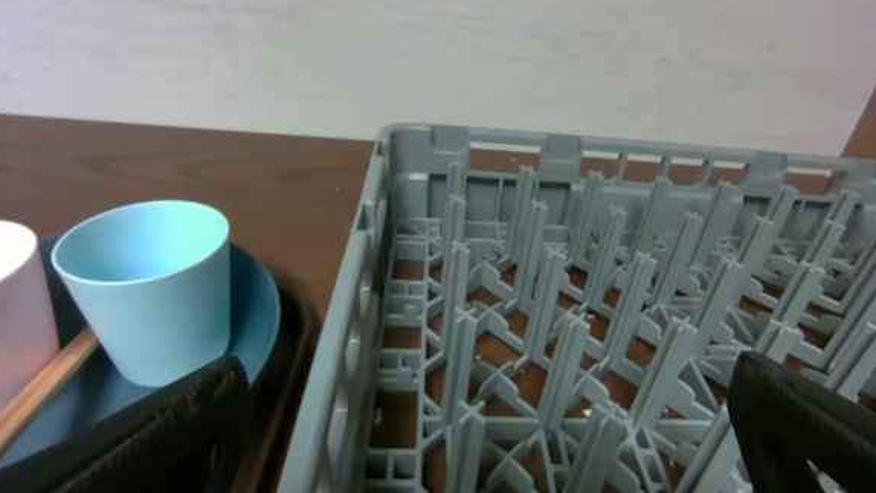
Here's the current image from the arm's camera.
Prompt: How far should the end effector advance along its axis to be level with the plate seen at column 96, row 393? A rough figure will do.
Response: 0.13 m

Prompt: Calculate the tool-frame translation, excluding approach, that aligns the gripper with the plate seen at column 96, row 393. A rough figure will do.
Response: 0.21 m left and 0.12 m down

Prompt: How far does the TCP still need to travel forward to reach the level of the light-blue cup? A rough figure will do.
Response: 0.17 m

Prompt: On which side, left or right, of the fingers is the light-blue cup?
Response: left

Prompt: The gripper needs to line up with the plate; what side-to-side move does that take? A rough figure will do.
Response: 0.21 m left

